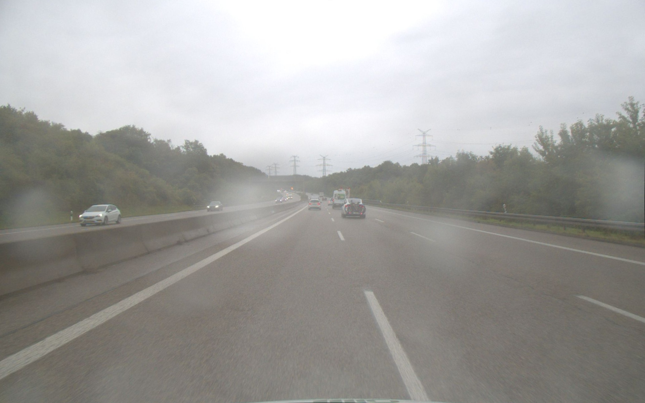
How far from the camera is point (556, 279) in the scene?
10.8m

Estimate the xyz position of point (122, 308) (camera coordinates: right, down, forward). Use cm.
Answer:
(-290, 149, 767)

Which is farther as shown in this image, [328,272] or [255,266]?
[255,266]

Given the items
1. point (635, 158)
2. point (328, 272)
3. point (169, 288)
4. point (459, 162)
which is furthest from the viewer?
point (459, 162)

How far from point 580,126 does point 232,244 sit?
1018 inches

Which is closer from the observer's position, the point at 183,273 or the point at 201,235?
the point at 183,273

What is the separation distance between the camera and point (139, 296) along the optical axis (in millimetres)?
8629

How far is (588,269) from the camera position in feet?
40.6

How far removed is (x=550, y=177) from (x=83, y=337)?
36693 mm

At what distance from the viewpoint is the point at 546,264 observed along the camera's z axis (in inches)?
546

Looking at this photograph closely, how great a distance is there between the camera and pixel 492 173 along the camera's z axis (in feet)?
185

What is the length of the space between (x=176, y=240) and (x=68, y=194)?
45.0 metres

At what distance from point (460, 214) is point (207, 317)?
44203 millimetres

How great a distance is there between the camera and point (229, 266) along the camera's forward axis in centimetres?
1242

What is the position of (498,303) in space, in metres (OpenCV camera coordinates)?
(2.59, 1.52, 8.21)

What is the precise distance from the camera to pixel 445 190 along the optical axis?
75.3 m

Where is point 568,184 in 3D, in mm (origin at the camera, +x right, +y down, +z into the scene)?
(15347, -811, 34574)

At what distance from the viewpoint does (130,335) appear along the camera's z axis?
20.1 ft

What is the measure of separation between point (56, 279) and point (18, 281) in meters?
1.04

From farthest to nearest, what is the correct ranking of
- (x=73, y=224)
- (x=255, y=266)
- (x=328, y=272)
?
(x=73, y=224) → (x=255, y=266) → (x=328, y=272)

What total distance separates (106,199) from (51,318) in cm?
6398

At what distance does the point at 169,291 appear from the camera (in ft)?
30.2

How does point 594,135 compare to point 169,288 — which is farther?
point 594,135
